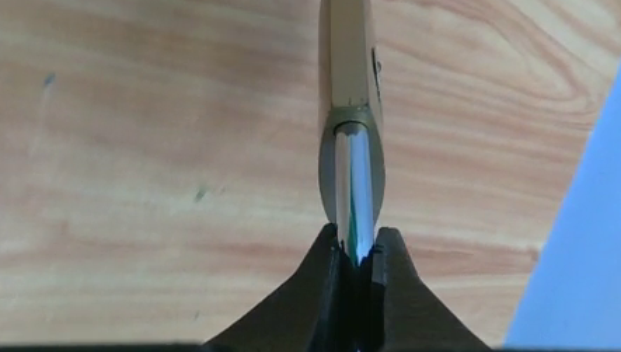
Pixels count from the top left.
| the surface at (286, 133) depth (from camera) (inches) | 9.5 |
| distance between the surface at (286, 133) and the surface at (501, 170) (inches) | 6.0 |
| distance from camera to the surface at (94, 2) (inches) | 7.2 |
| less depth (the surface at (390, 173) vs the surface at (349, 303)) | surface at (349, 303) |
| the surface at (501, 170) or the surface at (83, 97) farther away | surface at (501, 170) |
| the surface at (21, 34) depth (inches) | 6.9 |
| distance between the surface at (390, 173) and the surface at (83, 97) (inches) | 5.6 |
